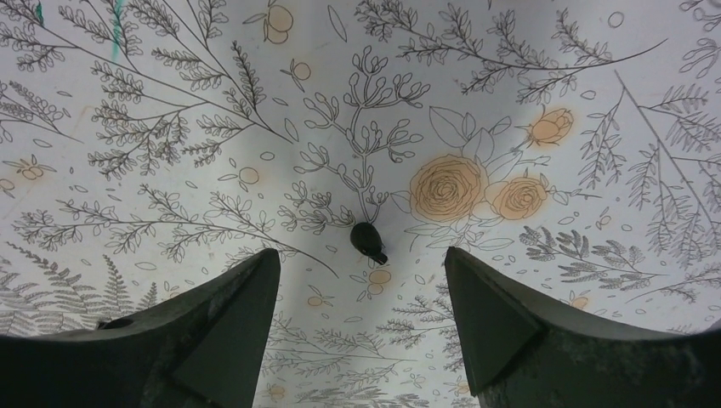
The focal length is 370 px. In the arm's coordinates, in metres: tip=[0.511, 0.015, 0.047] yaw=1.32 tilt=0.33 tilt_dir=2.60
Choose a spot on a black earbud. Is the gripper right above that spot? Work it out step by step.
Black earbud: pixel (367, 240)
Spot straight below the gripper: (354, 200)
Error right in the picture ≈ 0.005 m
Error up in the picture ≈ -0.020 m
Picture right, in the arm's axes = (cos(yaw), sin(yaw)) = (cos(1.32), sin(1.32)) = (0.248, 0.969)
Picture up, in the arm's axes = (-sin(yaw), cos(yaw)) = (-0.969, 0.248)
Move = error right · picture right + error up · picture up = 0.005 · (0.248, 0.969) + (-0.020) · (-0.969, 0.248) = (0.021, 0.000) m
Target = tip + move = (0.511, 0.015) + (0.021, 0.000) = (0.532, 0.015) m
Length of the move = √(0.021² + 0.000²) = 0.021 m
Lined up (within 0.02 m)? 0.021 ≥ 0.02, so no
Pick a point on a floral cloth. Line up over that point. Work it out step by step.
Floral cloth: pixel (170, 127)
Spot straight below the gripper: (354, 200)
Error right in the picture ≈ -0.079 m
Error up in the picture ≈ 0.042 m
Picture right, in the arm's axes = (cos(yaw), sin(yaw)) = (cos(1.32), sin(1.32)) = (0.248, 0.969)
Picture up, in the arm's axes = (-sin(yaw), cos(yaw)) = (-0.969, 0.248)
Move = error right · picture right + error up · picture up = -0.079 · (0.248, 0.969) + 0.042 · (-0.969, 0.248) = (-0.060, -0.066) m
Target = tip + move = (0.511, 0.015) + (-0.060, -0.066) = (0.451, -0.051) m
Length of the move = √((-0.060)² + (-0.066)²) = 0.089 m
Lined up before the move (within 0.02 m)? 0.089 ≥ 0.02, so no
